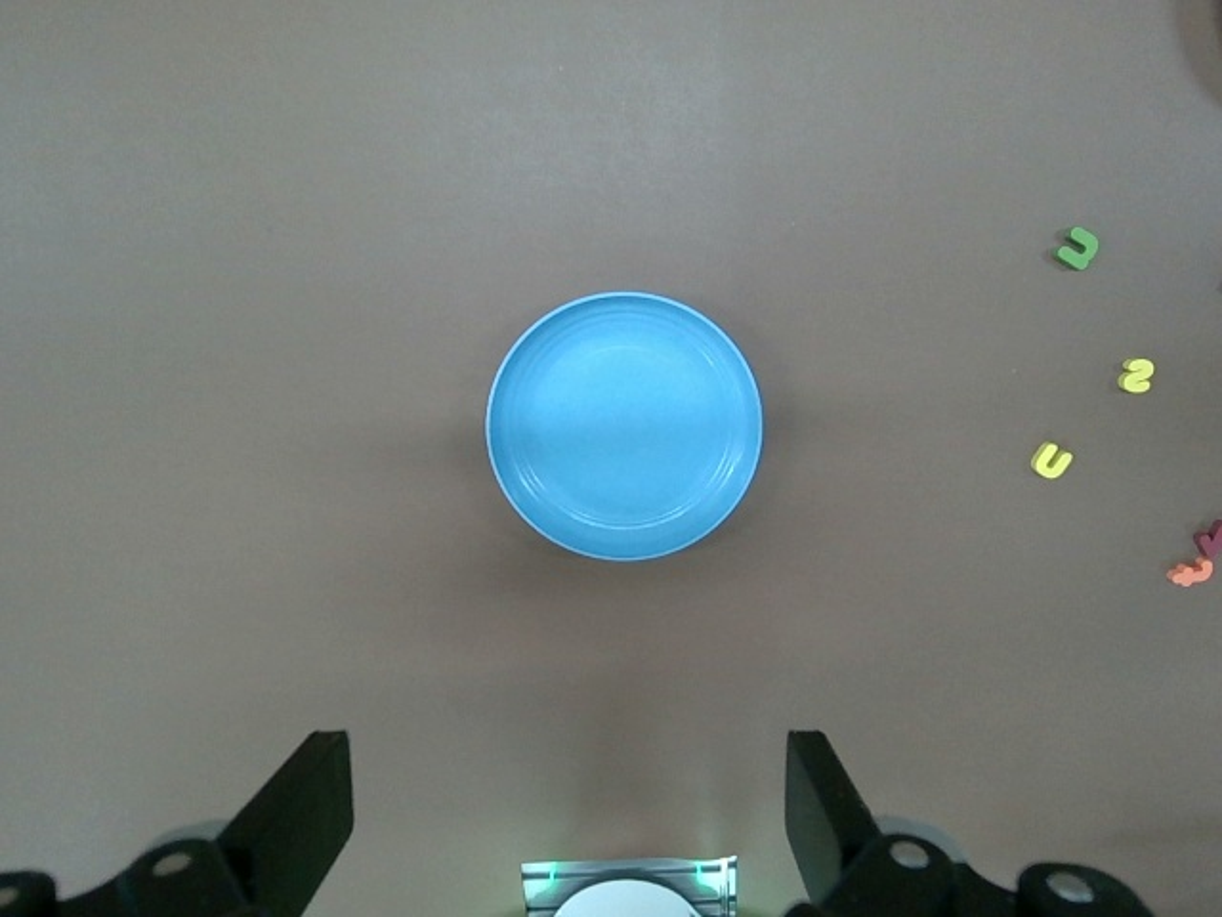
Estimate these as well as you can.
Estimate how far from the lens the blue plate is. Reply in plain English.
=> Relative to the camera, the blue plate sits at a depth of 54.7 cm.
Would the blue plate make it through a 10 cm-wide passage? Yes or no?
=> No.
